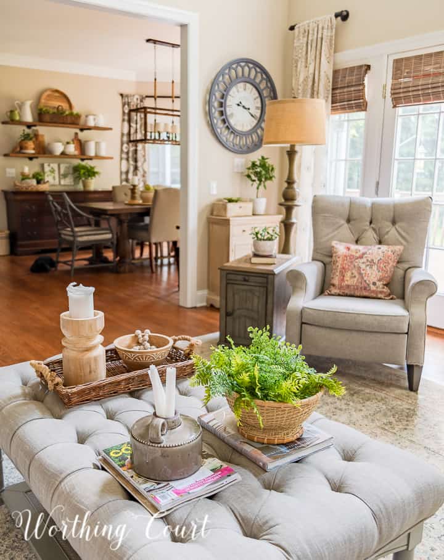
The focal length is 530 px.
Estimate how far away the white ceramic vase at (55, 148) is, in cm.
796.9
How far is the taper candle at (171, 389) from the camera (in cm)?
133.1
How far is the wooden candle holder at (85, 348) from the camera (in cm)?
178.4
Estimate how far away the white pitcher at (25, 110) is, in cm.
763.3
